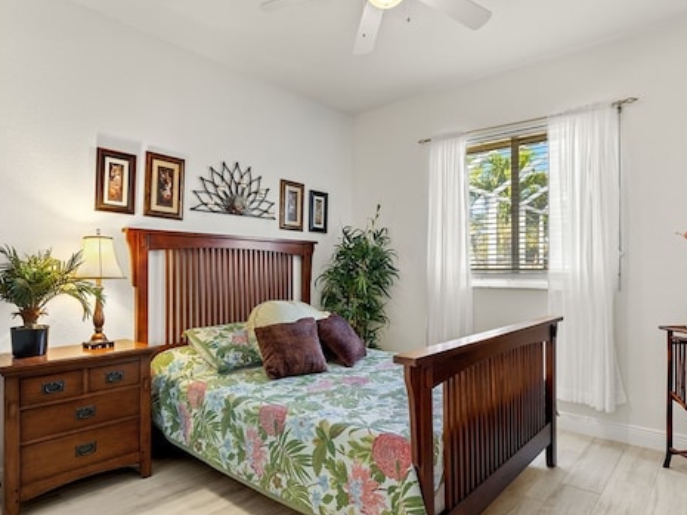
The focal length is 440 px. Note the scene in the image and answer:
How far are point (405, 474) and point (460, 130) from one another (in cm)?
299

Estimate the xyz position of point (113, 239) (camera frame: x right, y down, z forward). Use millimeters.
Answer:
(-1403, -107, 2677)

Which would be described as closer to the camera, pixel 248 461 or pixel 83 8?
pixel 248 461

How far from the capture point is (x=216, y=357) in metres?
2.72

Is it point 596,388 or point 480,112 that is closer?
point 596,388

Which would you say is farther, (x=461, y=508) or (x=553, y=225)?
(x=553, y=225)

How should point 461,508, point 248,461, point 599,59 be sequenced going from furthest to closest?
point 599,59 > point 248,461 > point 461,508

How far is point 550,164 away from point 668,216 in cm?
81

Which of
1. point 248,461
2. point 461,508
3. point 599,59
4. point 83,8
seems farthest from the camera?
point 599,59

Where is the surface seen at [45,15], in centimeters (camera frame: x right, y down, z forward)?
(-170, -138, 252)

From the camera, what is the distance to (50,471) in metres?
2.13

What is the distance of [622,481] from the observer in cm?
243

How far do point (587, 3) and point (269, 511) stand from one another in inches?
130

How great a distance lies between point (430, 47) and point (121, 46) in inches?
81.2

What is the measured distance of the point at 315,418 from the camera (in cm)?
192

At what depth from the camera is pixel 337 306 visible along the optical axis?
4.13 meters

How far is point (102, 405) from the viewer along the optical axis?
2318mm

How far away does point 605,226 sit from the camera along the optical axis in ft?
9.93

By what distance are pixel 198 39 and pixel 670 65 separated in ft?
10.2

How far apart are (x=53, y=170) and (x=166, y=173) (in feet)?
2.23

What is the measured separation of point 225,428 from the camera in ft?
7.37

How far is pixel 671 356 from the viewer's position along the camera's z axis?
2545 mm

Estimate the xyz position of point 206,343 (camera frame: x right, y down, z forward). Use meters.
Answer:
(-0.87, 0.54, 2.78)
